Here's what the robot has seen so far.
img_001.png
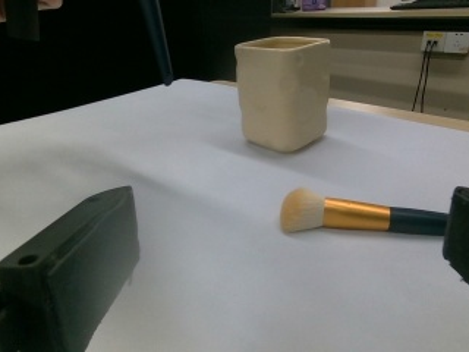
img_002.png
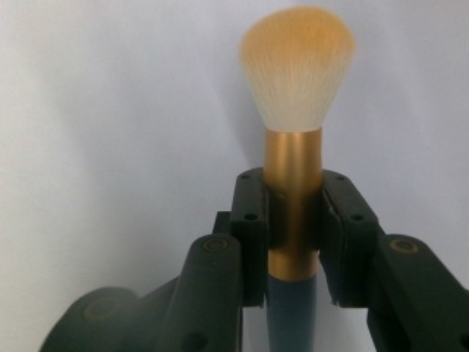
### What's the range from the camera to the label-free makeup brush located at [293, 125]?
8.1 centimetres

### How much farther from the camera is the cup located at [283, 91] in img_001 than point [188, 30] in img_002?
17.9 centimetres

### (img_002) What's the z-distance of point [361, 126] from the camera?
12.8 centimetres

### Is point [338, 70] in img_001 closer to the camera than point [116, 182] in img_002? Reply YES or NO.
NO

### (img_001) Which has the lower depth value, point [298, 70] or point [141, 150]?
point [298, 70]

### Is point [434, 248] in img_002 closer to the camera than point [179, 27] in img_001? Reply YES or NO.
YES

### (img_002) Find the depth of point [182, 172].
13.3 centimetres

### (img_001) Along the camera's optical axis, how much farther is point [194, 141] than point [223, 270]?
19.3 centimetres

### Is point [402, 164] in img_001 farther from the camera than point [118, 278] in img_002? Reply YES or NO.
YES

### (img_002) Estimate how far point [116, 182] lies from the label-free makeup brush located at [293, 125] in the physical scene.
8.4 centimetres

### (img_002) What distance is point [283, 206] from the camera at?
8.8 centimetres

